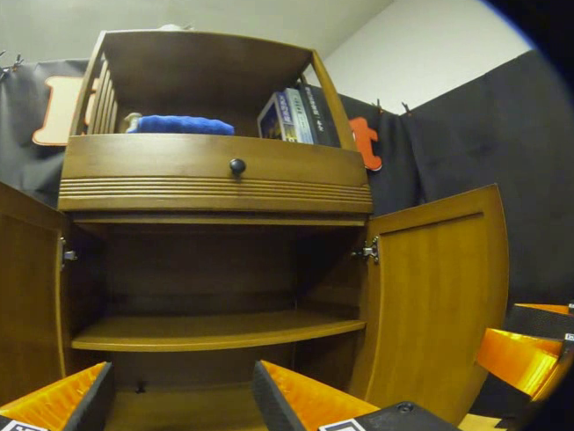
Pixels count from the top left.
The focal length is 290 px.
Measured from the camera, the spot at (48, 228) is 0.255 metres away.
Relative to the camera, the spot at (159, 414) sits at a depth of 0.466 metres.
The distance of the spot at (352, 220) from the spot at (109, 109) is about 0.693 metres.
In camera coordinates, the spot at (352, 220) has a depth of 0.520 metres.
